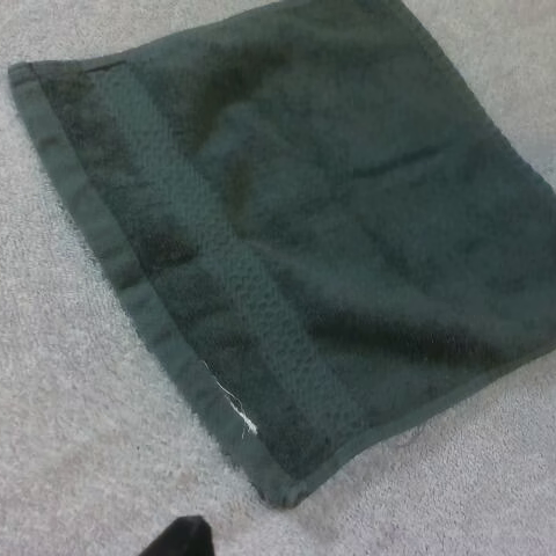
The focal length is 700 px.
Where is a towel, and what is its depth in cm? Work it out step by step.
Position in the image: (319, 232)
Endpoints: (208, 24), (438, 412)
Apparent size = sqrt((438 - 208)^2 + (412 - 24)^2) = 451 px
Physical size: about 27.7 cm
Depth = focal length * physical size / apparent size = 700 * 27.7 / 451 = 43.0 cm
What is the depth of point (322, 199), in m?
0.41
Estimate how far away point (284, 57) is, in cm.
45.1
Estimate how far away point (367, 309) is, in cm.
39.0
